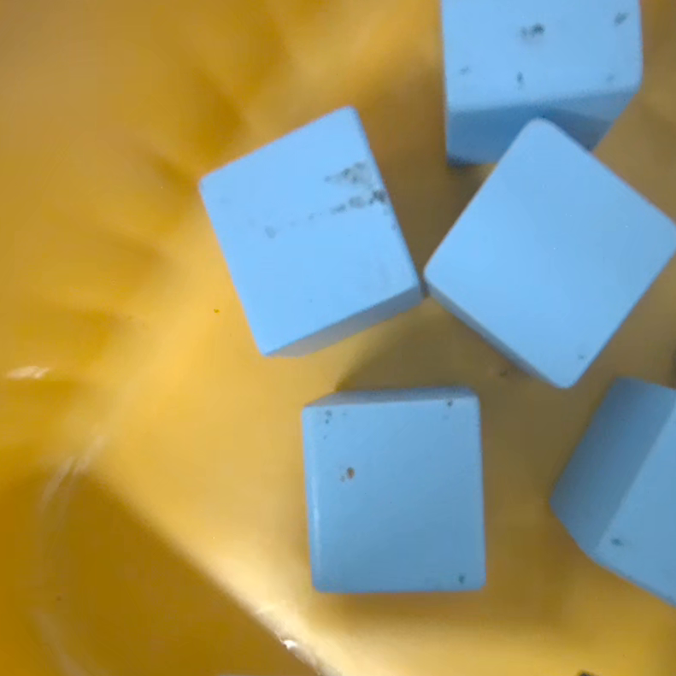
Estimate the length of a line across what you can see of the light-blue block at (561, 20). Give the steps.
Physical span: about 3.0 cm
Edge pixels: (443, 27), (640, 16)
Span in the image = sqrt((640 - 443)^2 + (27 - 16)^2) = 197 px
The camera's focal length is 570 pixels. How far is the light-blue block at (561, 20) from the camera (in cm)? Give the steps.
Distance = focal length * physical span / span in the image = 570 * 3.0 / 197 = 8.7 cm
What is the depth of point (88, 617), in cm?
13.2
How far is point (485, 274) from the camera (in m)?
0.092
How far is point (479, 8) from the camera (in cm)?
9.0
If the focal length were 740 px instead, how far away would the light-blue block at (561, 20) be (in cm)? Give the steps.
Distance = focal length * physical span / span in the image = 740 * 3.0 / 197 = 11.3 cm
